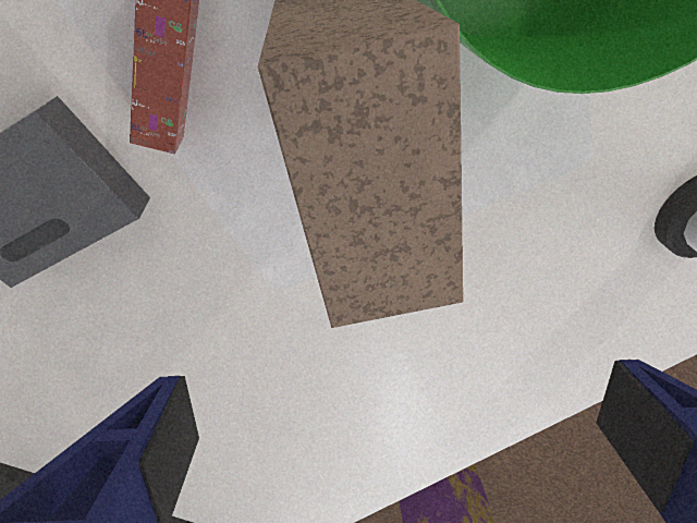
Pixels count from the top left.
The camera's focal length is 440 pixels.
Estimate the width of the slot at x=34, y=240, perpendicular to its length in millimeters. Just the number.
15
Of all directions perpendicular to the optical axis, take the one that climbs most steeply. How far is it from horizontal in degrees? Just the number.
37
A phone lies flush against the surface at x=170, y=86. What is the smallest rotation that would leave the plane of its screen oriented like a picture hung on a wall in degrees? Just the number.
90
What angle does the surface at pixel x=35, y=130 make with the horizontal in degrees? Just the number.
0
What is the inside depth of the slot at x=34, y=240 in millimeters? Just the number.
8
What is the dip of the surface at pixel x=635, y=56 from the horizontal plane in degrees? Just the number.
89
